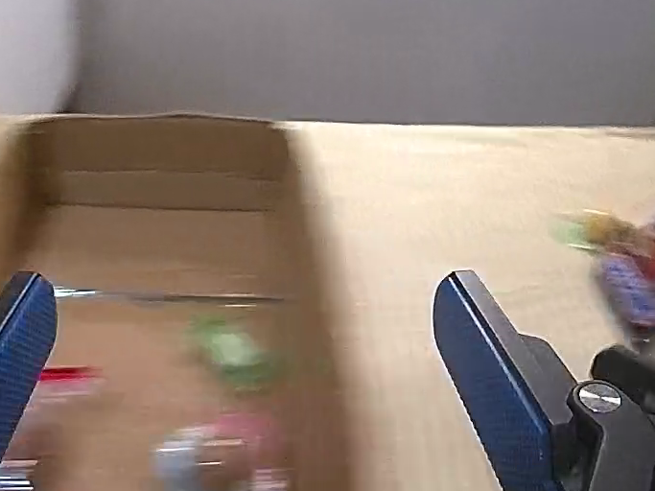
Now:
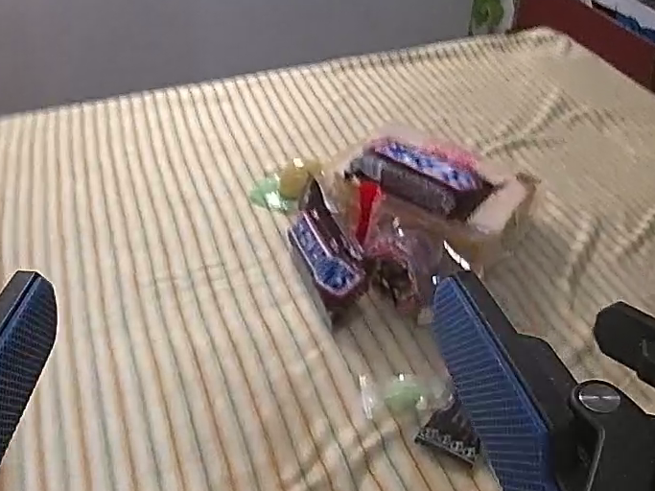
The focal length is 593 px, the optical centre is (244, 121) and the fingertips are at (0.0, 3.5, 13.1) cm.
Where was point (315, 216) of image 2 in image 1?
[628, 258]
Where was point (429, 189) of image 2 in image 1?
out of view
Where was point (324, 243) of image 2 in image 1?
[639, 281]
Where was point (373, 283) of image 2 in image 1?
out of view
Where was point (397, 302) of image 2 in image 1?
out of view
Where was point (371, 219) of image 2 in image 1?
out of view
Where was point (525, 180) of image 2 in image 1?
out of view
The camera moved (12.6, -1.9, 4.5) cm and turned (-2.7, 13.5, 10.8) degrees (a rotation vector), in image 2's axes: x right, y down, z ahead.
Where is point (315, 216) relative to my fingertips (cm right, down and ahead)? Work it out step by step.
Match in image 1: (628, 258)
Lens distortion: too large to triangulate
Estimated depth ~ 29.2 cm
Right of the camera = (x - centre x) * depth / focal length = (315 - 244) * 29.2 / 593 = 3.5 cm
Down from the camera = (y - centre y) * depth / focal length = (216 - 121) * 29.2 / 593 = 4.7 cm
Offset = (right, down, depth) - fingertips = (3.5, 4.7, 29.2) - (0.0, 3.5, 13.1) = (3.5, 1.2, 16.1) cm
Is that point where the fingertips would close? no
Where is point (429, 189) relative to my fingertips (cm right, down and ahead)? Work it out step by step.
Match in image 1: out of view, so can't triangulate
Estimated depth ~ 27.1 cm
Right of the camera ~ 8.8 cm
Down from the camera ~ 3.2 cm
Offset = (right, down, depth) - fingertips = (8.8, 3.2, 27.1) - (0.0, 3.5, 13.1) = (8.8, -0.3, 14.0) cm
Is that point where the fingertips would close? no
